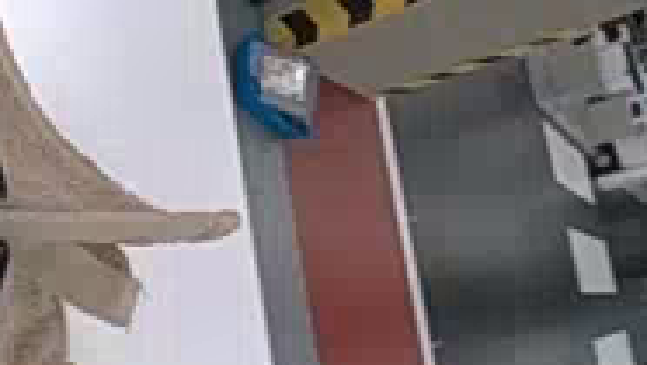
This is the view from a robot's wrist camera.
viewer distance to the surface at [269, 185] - 2.260 metres
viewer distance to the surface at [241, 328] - 0.466 metres
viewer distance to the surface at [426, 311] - 3.132 metres
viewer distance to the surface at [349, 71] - 2.658 metres
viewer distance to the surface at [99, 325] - 0.364 metres
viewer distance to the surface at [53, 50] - 0.384 metres
